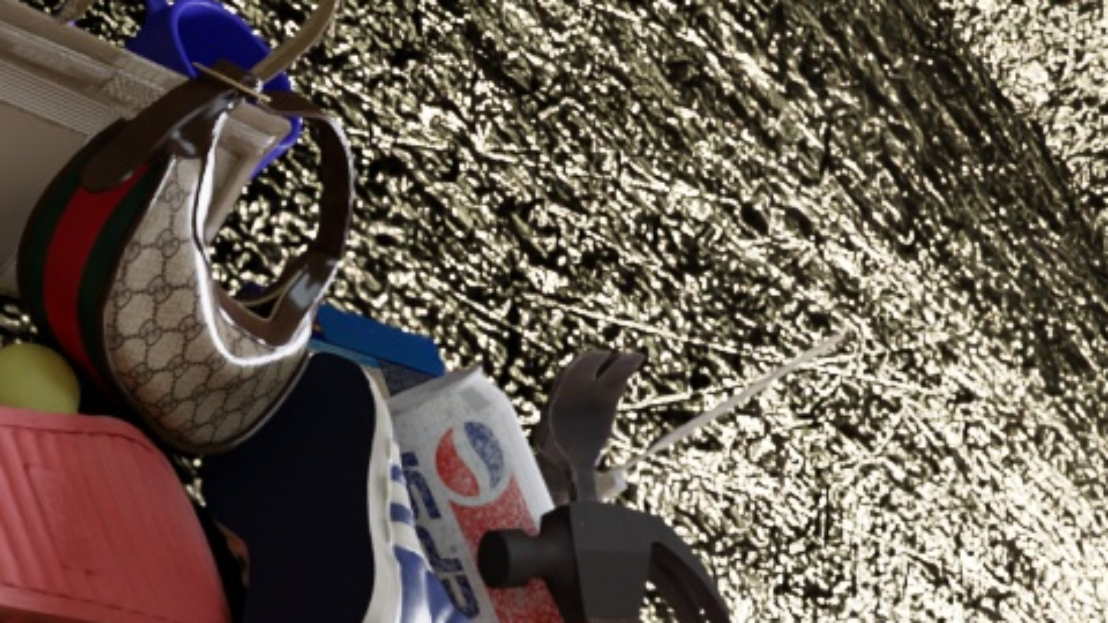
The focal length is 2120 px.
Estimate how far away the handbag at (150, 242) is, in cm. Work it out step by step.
Edge pixels: (325, 112), (88, 381)
Actual size across the view ≈ 14.0 cm
Apparent size = √((325 - 88)² + (381 - 112)²) = 359 px
Depth = focal length · actual size / apparent size = 2120 · 14.0 / 359 = 82.7 cm
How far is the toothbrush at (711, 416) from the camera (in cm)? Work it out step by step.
Edge pixels: (596, 496), (849, 329)
Actual size across the view ≈ 16.1 cm
Apparent size = √((849 - 596)² + (496 - 329)²) = 303 px
Depth = focal length · actual size / apparent size = 2120 · 16.1 / 303 = 112.6 cm
